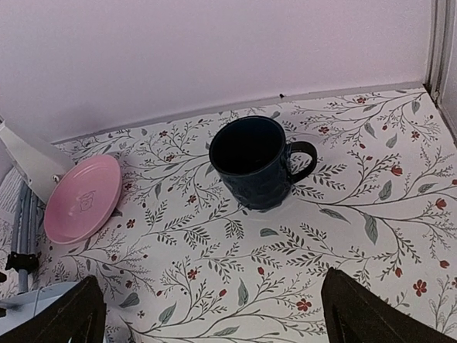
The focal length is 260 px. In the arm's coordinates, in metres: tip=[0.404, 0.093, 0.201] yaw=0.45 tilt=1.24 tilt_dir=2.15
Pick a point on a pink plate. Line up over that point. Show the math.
Pink plate: pixel (83, 200)
Spot straight below the gripper: (280, 331)
Offset right in the image: about -0.334 m
Offset up in the image: about 0.240 m
Image right, in the arm's axes = (cos(yaw), sin(yaw)) = (cos(0.45), sin(0.45)) = (0.900, 0.435)
Image up, in the arm's axes = (-sin(yaw), cos(yaw)) = (-0.435, 0.900)
Move = offset right * image right + offset up * image up = -0.334 * (0.900, 0.435) + 0.240 * (-0.435, 0.900) = (-0.405, 0.071) m
Goal = tip + move = (0.404, 0.093) + (-0.405, 0.071) = (-0.001, 0.164) m
Distance to move = sqrt((-0.405)^2 + 0.071^2) = 0.411 m
Already lined up (within 0.02 m)? 0.411 >= 0.02, so no
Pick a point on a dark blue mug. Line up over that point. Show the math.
Dark blue mug: pixel (251, 152)
Spot straight below the gripper: (280, 331)
Offset right in the image: about 0.002 m
Offset up in the image: about 0.211 m
Image right, in the arm's axes = (cos(yaw), sin(yaw)) = (cos(0.45), sin(0.45)) = (0.900, 0.435)
Image up, in the arm's axes = (-sin(yaw), cos(yaw)) = (-0.435, 0.900)
Move = offset right * image right + offset up * image up = 0.002 * (0.900, 0.435) + 0.211 * (-0.435, 0.900) = (-0.090, 0.191) m
Goal = tip + move = (0.404, 0.093) + (-0.090, 0.191) = (0.314, 0.284) m
Distance to move = sqrt((-0.090)^2 + 0.191^2) = 0.211 m
Already lined up (within 0.02 m)? 0.211 >= 0.02, so no
